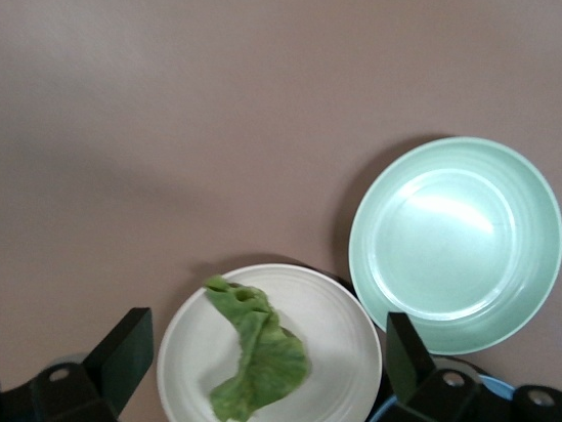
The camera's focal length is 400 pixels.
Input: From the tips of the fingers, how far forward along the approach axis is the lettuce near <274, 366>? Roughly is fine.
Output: Looks like 7 inches.
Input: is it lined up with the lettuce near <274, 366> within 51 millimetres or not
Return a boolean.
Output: false
